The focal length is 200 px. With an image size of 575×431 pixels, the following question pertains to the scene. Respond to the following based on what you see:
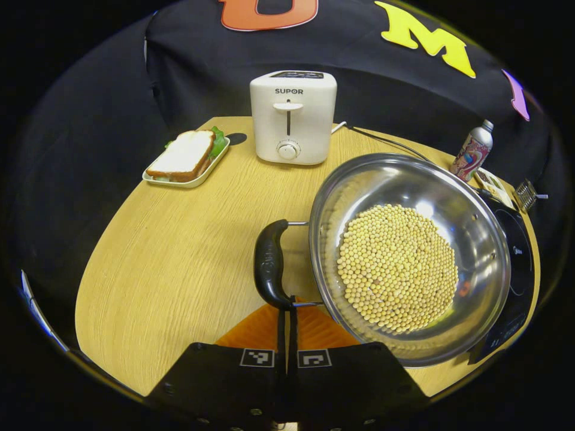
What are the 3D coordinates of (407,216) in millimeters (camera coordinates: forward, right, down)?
(218, 159, 1)

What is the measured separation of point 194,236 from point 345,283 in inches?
7.11

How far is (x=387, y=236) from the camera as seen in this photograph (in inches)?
8.02

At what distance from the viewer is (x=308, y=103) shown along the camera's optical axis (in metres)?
0.20

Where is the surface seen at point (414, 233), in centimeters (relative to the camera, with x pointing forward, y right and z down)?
(20.4, 16.1, 2.5)

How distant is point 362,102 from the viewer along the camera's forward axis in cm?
41.2

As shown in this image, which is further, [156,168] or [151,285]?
[156,168]

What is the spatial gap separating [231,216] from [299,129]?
157mm

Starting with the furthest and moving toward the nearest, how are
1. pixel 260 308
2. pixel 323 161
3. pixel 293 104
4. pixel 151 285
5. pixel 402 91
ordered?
pixel 402 91, pixel 323 161, pixel 293 104, pixel 151 285, pixel 260 308

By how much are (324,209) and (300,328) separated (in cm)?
11.3

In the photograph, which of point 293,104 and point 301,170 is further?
point 301,170

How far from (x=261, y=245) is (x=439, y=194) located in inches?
9.87

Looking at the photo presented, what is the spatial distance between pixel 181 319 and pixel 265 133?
0.28 m

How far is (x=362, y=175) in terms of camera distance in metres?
0.21

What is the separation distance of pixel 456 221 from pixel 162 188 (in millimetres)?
453

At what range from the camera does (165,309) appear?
0.15 m

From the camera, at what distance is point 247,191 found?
0.26 m

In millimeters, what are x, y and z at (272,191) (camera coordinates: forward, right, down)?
(258, -20, -37)

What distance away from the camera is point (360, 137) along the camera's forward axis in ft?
1.22

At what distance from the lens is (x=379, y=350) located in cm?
5.9

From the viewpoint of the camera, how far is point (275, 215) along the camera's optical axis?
0.764 feet

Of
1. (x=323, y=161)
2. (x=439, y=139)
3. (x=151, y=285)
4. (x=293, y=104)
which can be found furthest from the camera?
(x=439, y=139)
